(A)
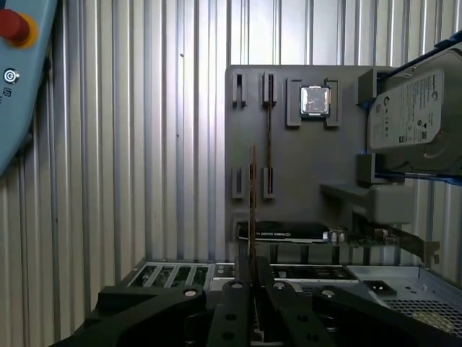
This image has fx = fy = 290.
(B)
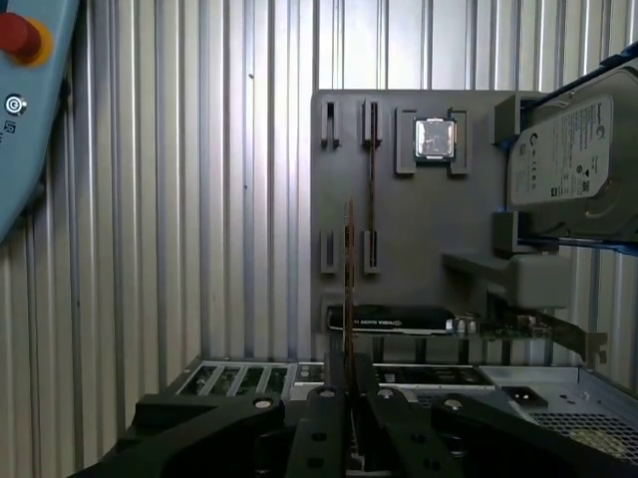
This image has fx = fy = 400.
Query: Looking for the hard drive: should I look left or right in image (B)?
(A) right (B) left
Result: A
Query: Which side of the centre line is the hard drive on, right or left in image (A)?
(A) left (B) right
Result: B
